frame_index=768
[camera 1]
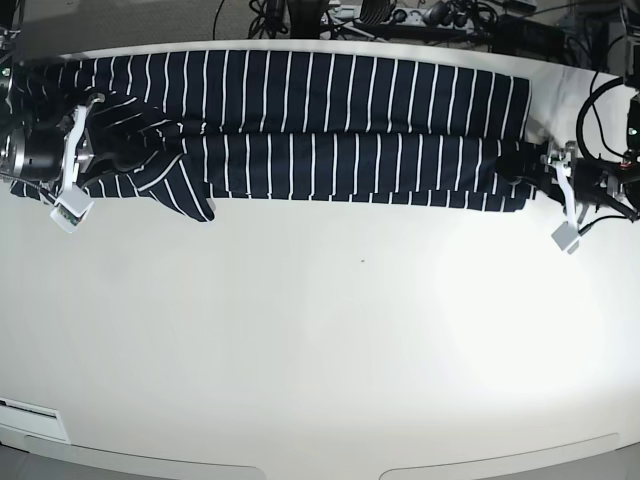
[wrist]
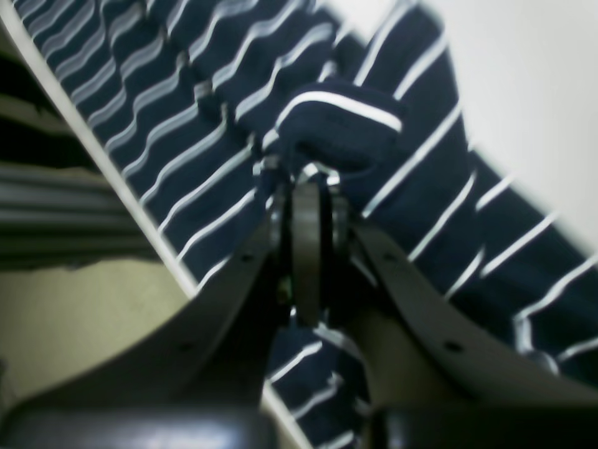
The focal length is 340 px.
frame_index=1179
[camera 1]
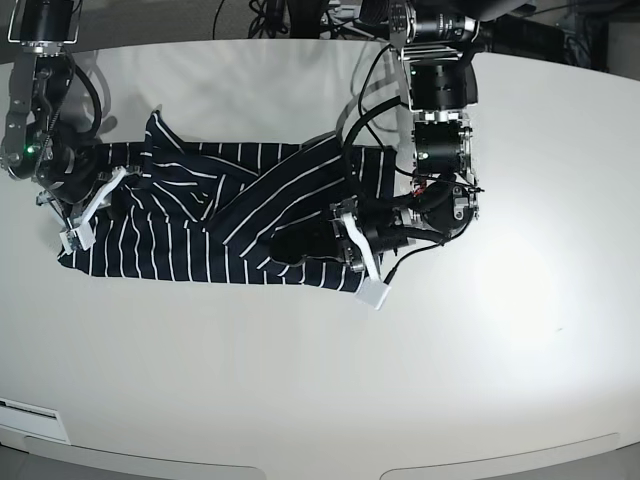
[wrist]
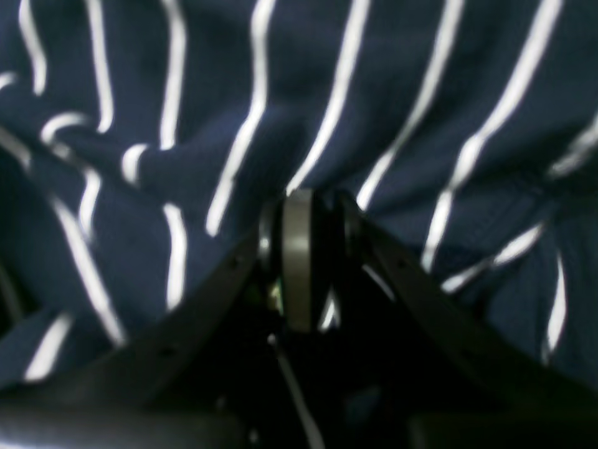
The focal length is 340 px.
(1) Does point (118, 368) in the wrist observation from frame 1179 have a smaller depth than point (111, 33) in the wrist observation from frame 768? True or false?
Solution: True
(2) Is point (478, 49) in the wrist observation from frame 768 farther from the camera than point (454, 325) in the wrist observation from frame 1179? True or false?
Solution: True
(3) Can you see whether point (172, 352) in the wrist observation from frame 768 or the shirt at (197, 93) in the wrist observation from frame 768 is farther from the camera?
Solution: The shirt at (197, 93) in the wrist observation from frame 768
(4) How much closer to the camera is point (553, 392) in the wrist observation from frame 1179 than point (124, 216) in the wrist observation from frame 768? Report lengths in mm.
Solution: 315 millimeters
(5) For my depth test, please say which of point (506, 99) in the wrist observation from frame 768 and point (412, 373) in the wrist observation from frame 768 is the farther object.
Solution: Point (506, 99) in the wrist observation from frame 768
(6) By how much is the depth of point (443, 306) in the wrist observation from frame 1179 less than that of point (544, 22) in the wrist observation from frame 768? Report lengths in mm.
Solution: 123 millimeters
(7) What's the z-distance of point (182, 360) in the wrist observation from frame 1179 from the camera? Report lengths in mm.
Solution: Roughly 55 millimeters
